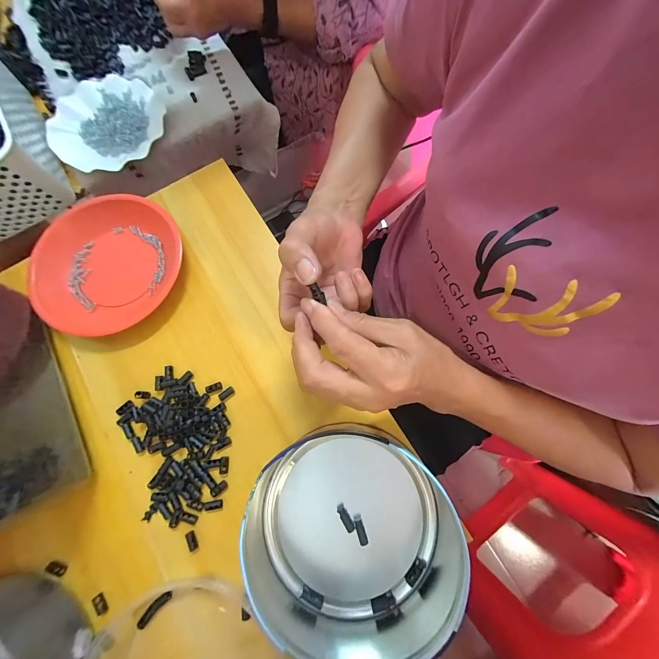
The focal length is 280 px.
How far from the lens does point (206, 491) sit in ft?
1.032

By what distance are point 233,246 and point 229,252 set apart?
1.1cm

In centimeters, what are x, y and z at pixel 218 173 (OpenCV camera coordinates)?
(-16.7, -23.4, 41.9)

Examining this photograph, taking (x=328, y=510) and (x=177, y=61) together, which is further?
(x=177, y=61)

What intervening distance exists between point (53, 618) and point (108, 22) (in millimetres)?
907

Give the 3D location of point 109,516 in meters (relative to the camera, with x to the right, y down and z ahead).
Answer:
(-0.248, 0.210, 0.315)

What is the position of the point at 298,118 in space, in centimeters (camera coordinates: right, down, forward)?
(-6.7, -45.3, 60.1)

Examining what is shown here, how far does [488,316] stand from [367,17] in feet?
1.815

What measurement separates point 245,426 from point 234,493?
71 millimetres

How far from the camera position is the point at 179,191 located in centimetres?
40.7

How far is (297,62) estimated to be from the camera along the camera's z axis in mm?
554

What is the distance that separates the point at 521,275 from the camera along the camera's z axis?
0.186 meters

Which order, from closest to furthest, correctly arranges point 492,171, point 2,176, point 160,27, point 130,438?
point 492,171 < point 130,438 < point 2,176 < point 160,27

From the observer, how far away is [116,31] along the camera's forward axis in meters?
0.523

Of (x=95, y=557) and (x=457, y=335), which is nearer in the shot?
(x=457, y=335)

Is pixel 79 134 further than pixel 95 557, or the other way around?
pixel 79 134

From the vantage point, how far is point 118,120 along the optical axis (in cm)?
46.6

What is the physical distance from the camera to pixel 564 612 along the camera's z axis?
670 mm

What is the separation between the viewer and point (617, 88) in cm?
12.8

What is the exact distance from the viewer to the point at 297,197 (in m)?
0.764

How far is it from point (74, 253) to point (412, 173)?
52.0cm

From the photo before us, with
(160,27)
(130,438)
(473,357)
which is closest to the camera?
(473,357)

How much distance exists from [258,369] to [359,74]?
358mm
